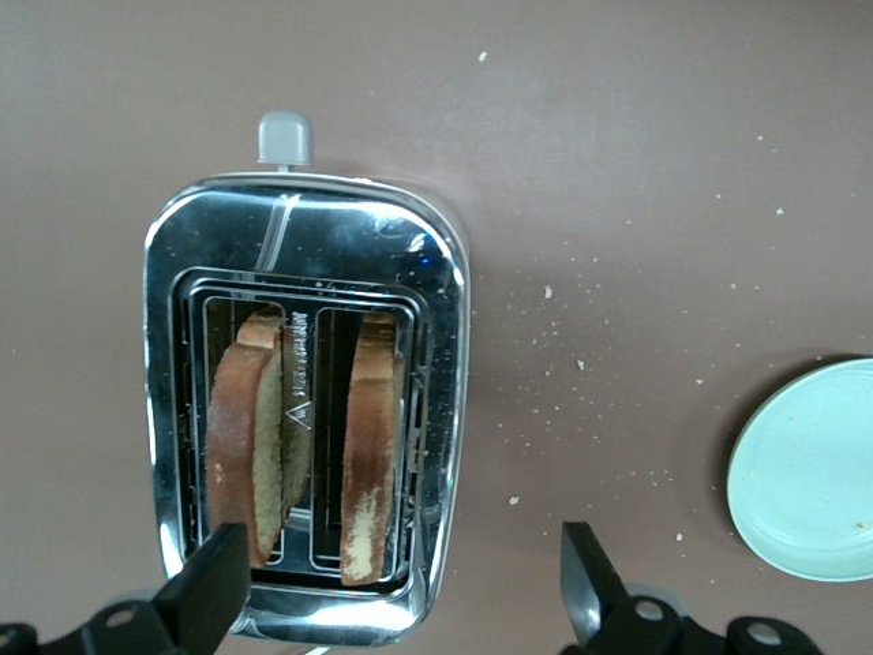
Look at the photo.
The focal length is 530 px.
**Camera view: the plate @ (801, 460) left or right of the gripper?**
right

**What translation, sideways and vertical only, points the jaws at the slice @ (377, 371)? (in cm) No need to be exact. Just the number. Count right and down as positive.**
[-2, -4]

**Along the gripper's pointing direction, would the slice @ (377, 371) lie beyond a 3 centimetres advance? Reply YES or NO.**
YES

**how far ahead of the gripper tips is the plate along its axis
(in cm) No need to be exact. Just the number.**
27

